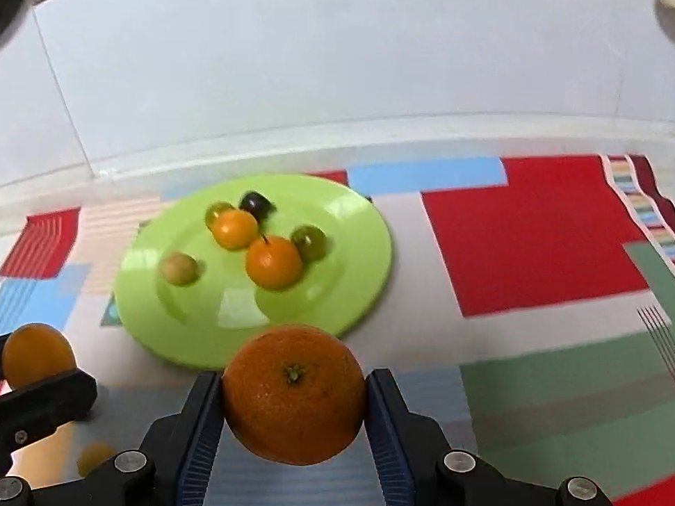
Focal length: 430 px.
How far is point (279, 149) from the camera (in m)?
0.403
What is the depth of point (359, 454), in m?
0.219
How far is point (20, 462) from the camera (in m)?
0.231
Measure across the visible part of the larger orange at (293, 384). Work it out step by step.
True span ≈ 3.9 cm
Endpoints: (293, 324), (293, 466)
Span in pixels = 466 − 324 = 142 px
